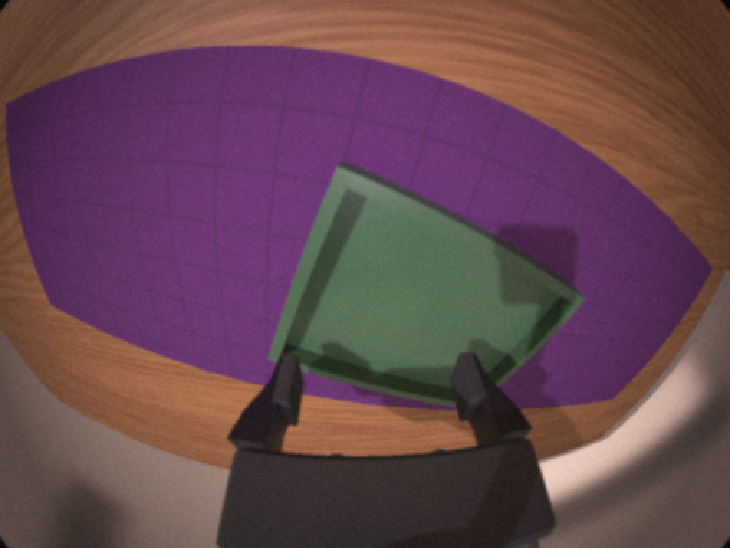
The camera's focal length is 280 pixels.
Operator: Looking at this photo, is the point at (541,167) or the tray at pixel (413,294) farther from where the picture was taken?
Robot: The tray at pixel (413,294), it's more distant.
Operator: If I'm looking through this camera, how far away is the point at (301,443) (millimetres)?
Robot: Around 251mm.
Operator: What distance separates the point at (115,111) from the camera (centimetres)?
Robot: I'd say 8.2cm.
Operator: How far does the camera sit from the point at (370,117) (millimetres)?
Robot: 95mm or so.
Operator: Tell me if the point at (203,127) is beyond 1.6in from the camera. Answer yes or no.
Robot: Yes
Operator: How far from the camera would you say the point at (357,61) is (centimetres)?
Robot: It's about 8.2cm away.
